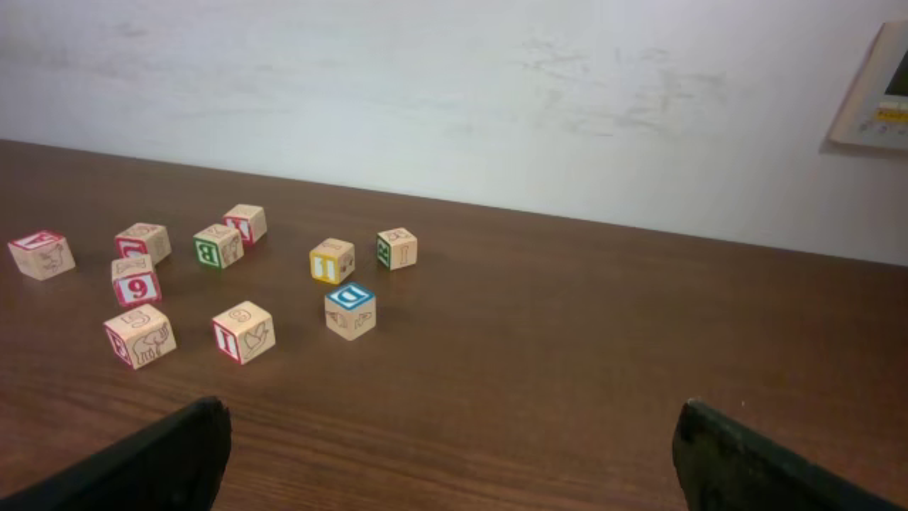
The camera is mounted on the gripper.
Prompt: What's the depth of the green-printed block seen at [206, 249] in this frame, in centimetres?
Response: Looks like 43.8 cm.

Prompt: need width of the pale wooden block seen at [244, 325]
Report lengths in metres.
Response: I'd put it at 0.043 m.

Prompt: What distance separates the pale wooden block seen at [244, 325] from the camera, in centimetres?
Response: I'd estimate 33.3 cm.

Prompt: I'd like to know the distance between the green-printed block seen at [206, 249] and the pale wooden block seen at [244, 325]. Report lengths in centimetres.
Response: Just about 14.6 cm.

